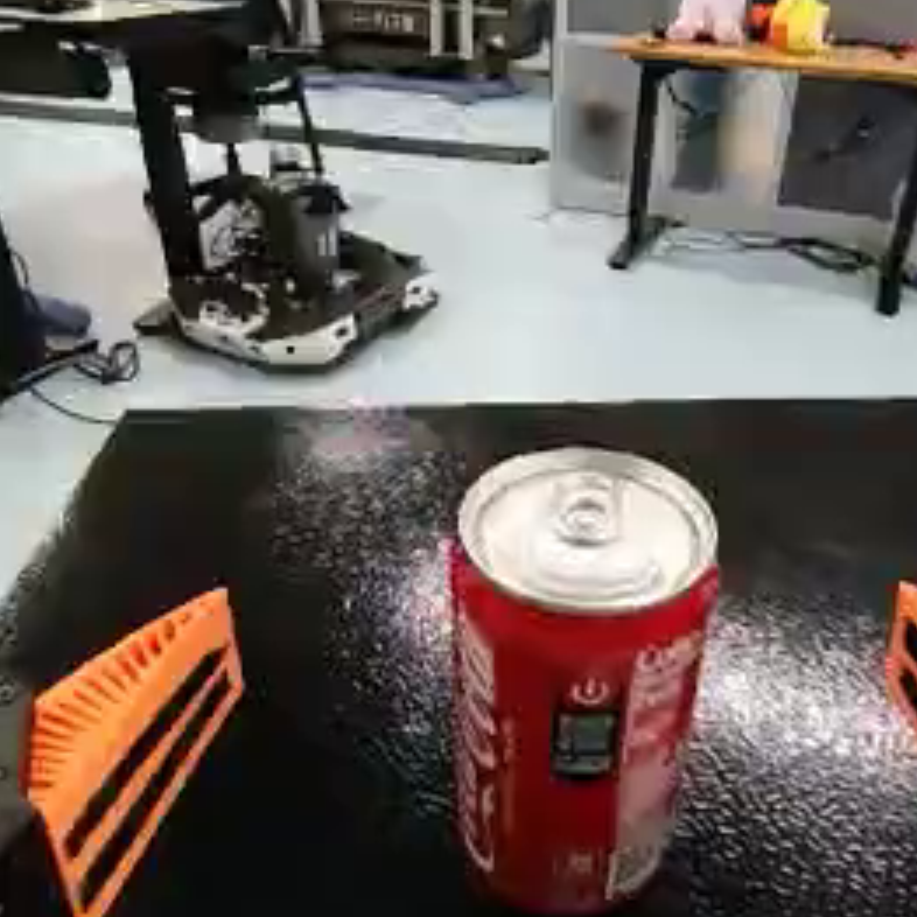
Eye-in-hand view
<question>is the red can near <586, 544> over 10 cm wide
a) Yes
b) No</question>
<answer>b</answer>
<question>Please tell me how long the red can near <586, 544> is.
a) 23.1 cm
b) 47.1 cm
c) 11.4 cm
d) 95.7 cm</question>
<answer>c</answer>
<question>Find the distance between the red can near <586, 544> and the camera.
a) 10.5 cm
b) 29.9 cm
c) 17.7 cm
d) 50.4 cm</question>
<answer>c</answer>
